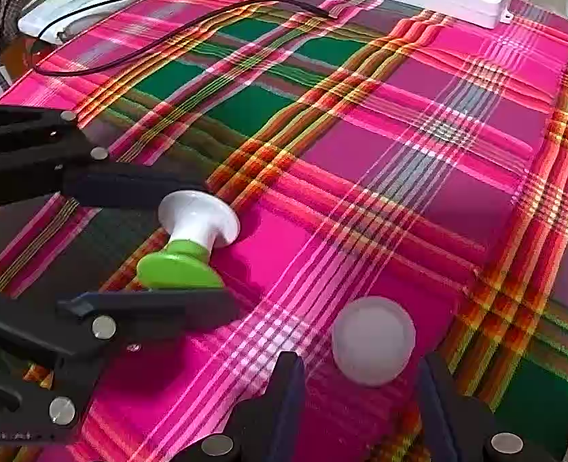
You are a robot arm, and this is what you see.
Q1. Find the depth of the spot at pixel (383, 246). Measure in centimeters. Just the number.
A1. 17

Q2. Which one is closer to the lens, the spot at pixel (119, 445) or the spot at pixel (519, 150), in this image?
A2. spot at pixel (119, 445)

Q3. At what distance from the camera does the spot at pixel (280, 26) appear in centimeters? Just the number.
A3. 29

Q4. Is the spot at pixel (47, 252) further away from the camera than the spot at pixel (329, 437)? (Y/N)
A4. Y

